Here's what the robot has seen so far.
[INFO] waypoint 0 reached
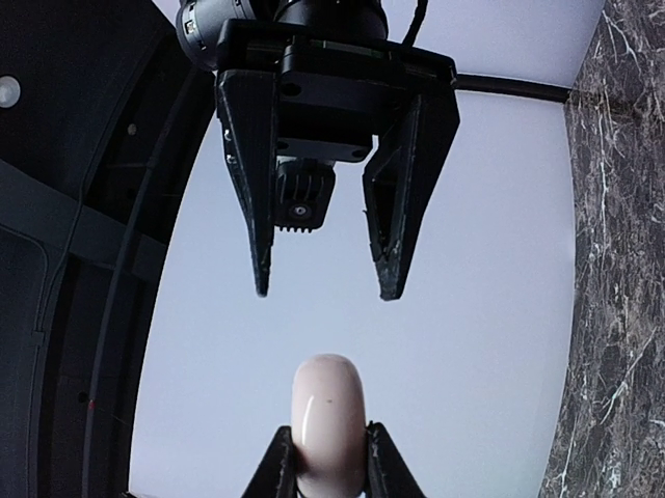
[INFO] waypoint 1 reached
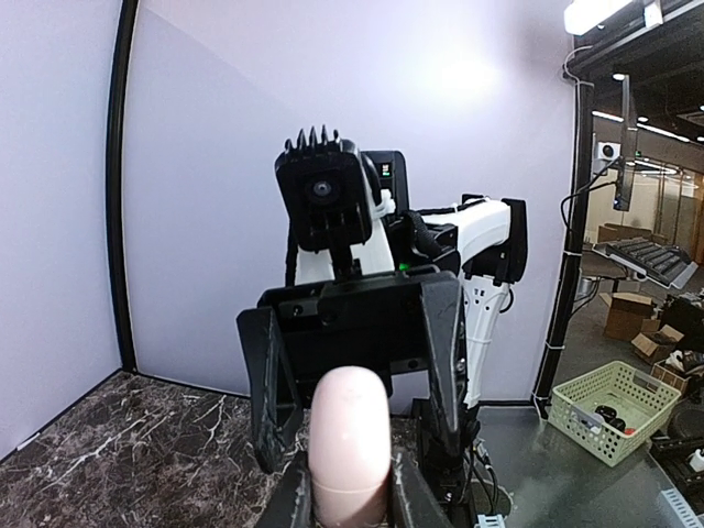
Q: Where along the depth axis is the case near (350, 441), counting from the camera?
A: About 81 millimetres
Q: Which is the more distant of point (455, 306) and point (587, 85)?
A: Point (587, 85)
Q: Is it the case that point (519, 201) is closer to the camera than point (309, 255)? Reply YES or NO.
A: NO
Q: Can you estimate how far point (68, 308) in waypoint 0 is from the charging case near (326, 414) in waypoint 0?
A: About 2778 millimetres
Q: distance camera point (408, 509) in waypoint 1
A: About 64 millimetres
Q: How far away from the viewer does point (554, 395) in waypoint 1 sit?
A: About 663 millimetres
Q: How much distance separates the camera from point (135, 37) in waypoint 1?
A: About 699 millimetres
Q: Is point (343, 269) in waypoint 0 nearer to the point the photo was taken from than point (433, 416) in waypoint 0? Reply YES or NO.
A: NO
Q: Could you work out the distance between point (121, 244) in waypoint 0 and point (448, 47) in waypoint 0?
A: About 2442 millimetres
